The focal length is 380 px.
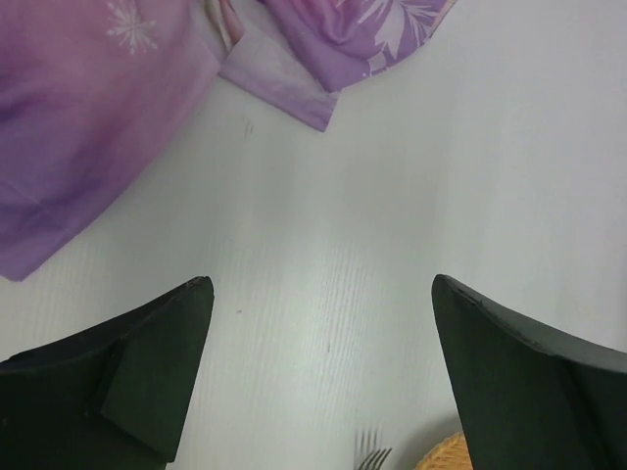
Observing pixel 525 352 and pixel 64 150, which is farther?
pixel 64 150

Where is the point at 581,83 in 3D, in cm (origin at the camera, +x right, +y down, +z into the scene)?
(28.4, -16.4, 40.9)

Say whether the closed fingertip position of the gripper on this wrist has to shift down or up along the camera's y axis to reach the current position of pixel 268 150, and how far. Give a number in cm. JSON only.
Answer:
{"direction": "up", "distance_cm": 8.7}

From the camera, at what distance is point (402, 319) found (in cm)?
35.5

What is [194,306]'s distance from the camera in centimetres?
12.9

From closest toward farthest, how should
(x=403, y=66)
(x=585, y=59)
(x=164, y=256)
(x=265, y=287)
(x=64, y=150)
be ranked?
(x=64, y=150) → (x=164, y=256) → (x=265, y=287) → (x=403, y=66) → (x=585, y=59)

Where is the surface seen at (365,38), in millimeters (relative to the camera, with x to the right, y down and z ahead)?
(37, -155, 300)

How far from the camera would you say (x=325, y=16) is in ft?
0.96

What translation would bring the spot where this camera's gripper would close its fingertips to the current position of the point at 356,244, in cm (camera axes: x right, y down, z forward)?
(3.2, -1.2, 18.4)

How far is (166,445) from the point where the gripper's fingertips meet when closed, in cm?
7.3

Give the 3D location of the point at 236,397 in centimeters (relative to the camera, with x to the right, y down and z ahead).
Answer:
(-6.6, 13.1, 30.9)

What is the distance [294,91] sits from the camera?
30.7cm

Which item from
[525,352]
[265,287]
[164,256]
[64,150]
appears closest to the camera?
[525,352]

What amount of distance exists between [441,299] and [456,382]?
0.093 ft

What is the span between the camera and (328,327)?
0.33m

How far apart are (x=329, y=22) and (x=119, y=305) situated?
0.873 feet

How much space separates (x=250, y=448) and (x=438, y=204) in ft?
0.89

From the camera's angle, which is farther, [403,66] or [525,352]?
[403,66]

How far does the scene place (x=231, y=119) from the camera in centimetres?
29.4

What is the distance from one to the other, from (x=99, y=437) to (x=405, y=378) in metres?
0.32

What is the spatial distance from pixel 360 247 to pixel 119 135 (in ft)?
0.67

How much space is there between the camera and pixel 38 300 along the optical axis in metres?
0.26

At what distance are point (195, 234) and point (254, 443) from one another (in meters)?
0.18

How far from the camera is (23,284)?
0.26m

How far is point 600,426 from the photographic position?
0.06m

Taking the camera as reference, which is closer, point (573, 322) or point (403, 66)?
point (403, 66)

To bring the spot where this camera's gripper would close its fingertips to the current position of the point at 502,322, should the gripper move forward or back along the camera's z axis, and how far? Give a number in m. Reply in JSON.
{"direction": "back", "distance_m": 0.055}
